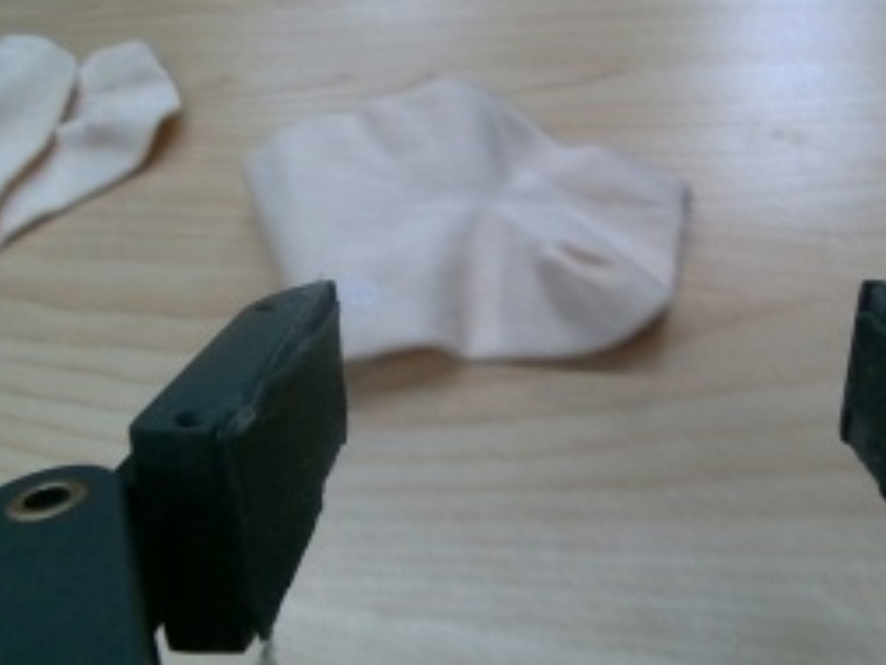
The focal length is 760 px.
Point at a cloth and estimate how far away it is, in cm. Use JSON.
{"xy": [492, 236], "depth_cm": 19.8}
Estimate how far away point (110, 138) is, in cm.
25.6
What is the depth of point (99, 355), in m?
0.20
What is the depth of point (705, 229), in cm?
20.1
